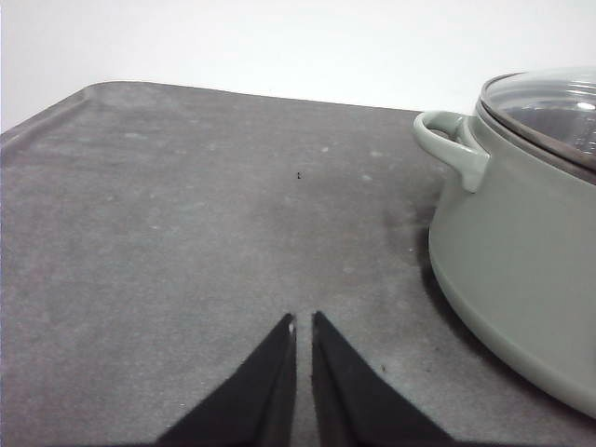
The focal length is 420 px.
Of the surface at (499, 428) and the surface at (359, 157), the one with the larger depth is the surface at (359, 157).
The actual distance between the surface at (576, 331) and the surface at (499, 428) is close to 3 inches.
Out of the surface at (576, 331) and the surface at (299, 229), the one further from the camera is the surface at (299, 229).
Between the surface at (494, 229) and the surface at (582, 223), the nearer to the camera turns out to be the surface at (582, 223).
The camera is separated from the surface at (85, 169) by 17 inches.
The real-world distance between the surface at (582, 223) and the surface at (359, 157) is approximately 14 inches.
